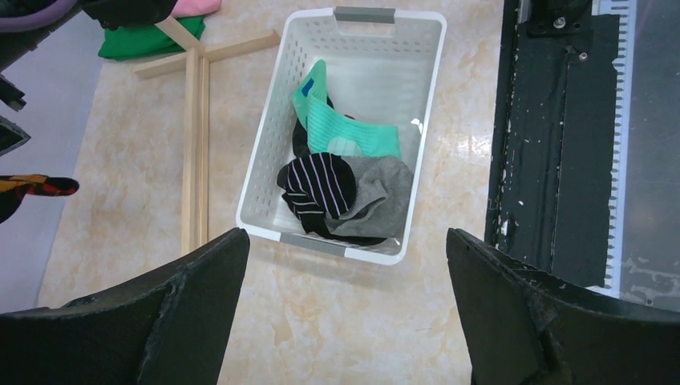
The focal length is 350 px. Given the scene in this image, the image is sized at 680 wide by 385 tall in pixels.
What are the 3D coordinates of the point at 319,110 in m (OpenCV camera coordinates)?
(-0.031, -0.097, 0.409)

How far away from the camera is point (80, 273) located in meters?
0.577

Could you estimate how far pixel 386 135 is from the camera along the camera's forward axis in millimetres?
434

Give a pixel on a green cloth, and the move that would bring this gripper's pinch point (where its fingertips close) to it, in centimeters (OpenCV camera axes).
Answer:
(148,39), offset (-34.7, -28.9, 45.6)

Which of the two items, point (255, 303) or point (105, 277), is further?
point (105, 277)

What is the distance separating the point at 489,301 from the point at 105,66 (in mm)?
792

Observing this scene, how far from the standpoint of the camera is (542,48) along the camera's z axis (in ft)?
1.446

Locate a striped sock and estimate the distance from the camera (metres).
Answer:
(316, 184), 0.410 metres

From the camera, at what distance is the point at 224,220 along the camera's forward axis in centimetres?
52.0

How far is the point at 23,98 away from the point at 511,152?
0.759 meters

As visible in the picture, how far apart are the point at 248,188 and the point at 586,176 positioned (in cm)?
40.1

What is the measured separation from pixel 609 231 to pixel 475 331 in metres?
0.365

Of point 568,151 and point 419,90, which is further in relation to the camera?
point 419,90

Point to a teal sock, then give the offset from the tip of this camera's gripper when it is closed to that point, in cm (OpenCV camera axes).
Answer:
(345, 133), offset (-0.1, -9.5, 29.6)

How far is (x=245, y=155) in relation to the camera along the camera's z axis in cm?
53.3

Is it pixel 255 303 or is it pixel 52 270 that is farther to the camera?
pixel 52 270

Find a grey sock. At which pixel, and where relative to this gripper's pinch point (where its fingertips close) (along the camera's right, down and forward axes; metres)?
(377, 192), offset (0.035, -0.019, 0.235)

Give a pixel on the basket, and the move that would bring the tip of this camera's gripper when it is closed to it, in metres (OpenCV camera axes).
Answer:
(265,152), offset (-0.105, -0.071, 0.303)

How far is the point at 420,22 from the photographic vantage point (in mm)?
409

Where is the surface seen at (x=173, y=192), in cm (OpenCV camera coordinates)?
(-27.8, -0.1, 55.6)

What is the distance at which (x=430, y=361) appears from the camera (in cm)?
41.1

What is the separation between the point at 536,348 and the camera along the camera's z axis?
0.257 feet
